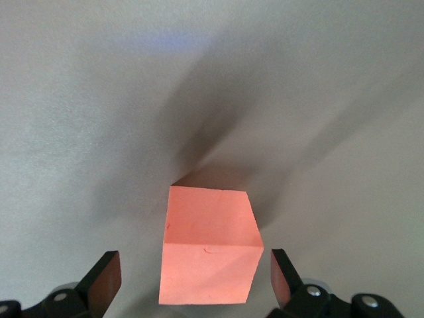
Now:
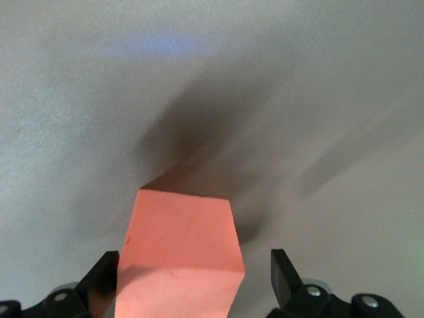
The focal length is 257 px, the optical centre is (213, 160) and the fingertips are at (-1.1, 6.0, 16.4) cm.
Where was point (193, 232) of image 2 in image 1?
[219, 217]
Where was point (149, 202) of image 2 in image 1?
[180, 196]
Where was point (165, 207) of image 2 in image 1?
[194, 199]
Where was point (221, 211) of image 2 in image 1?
[240, 200]
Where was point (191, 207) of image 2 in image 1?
[215, 198]
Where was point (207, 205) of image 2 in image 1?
[228, 196]
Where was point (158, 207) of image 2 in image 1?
[188, 199]
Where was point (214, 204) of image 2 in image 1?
[234, 195]
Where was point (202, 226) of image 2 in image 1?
[225, 212]
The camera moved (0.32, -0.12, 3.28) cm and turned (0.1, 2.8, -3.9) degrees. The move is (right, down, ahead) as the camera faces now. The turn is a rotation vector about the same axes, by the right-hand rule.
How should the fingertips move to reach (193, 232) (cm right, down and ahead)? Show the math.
Match in image 1: (219, 217)
Lens distortion: small
Corrected for the turn = (219, 217) rotated by (-0.1, -2.8, 3.9) degrees = (203, 217)
Parallax in y = 217 - 232 = -15 px
Pixels from centre = 217 - 160 = 57 px
Depth = (focal length * move down - pixels from centre * move ahead) / parallax = (257 * (-0.12) - 57 * 3.28) / (-15) = (-30.84 - 186.96) / (-15) = -217.8 / (-15) = 14.5 cm
Right of the camera = (x - centre x) * depth / focal length = (193 - 213) * 14.5 / 257 = -1.1 cm
Down from the camera = (y - centre y) * depth / focal length = (232 - 160) * 14.5 / 257 = 4.1 cm
From the fingertips = (right, down, depth) - fingertips = (-1.1, 4.1, 14.5) - (-1.1, 6.0, 16.4) = (0.0, -1.9, -1.9) cm
If I closed now, would that point be between the fingertips? no
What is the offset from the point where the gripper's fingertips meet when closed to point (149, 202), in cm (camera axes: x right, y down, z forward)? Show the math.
Match in image 1: (180, 196)
Lens distortion: small
Corrected for the turn = (180, 196) rotated by (-0.1, -2.8, 3.9) degrees = (165, 194)
Parallax in x = 165 - 149 = 16 px
Pixels from centre = 165 - 213 = -48 px
Depth = (focal length * move right - pixels from centre * move ahead) / parallax = (257 * 0.32 - (-48) * 3.28) / 16 = (82.24 - (-157.44)) / 16 = 239.68 / 16 = 15.0 cm
Right of the camera = (x - centre x) * depth / focal length = (149 - 213) * 15.0 / 257 = -3.7 cm
Down from the camera = (y - centre y) * depth / focal length = (202 - 160) * 15.0 / 257 = 2.5 cm
From the fingertips = (right, down, depth) - fingertips = (-3.7, 2.5, 15.0) - (-1.1, 6.0, 16.4) = (-2.6, -3.5, -1.4) cm
If I closed now, would that point be between the fingertips? no
